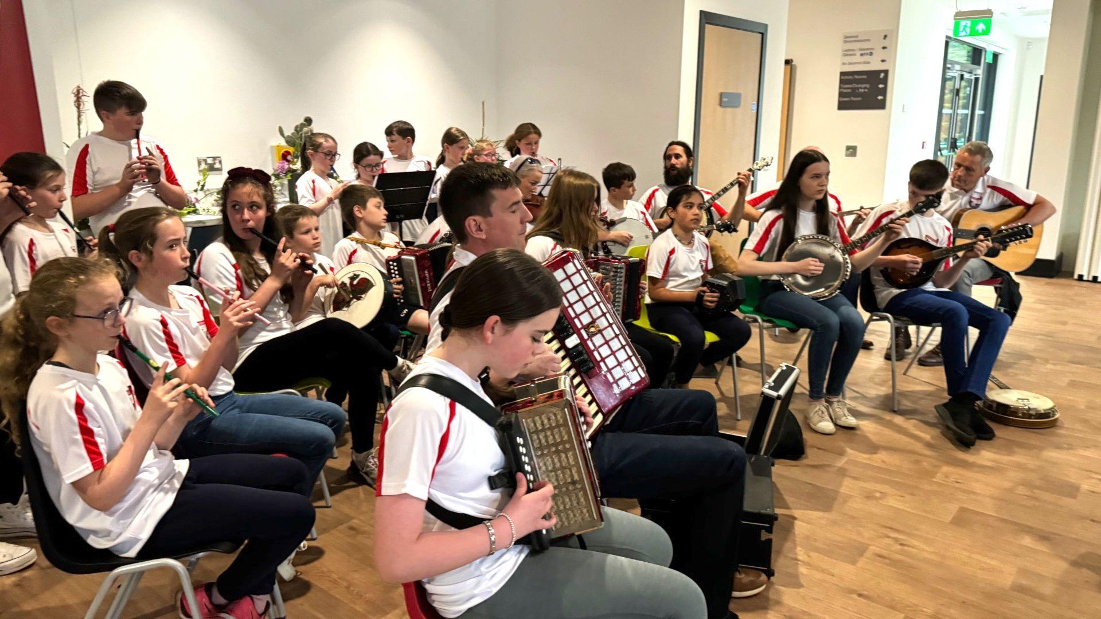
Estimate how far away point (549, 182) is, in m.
4.891
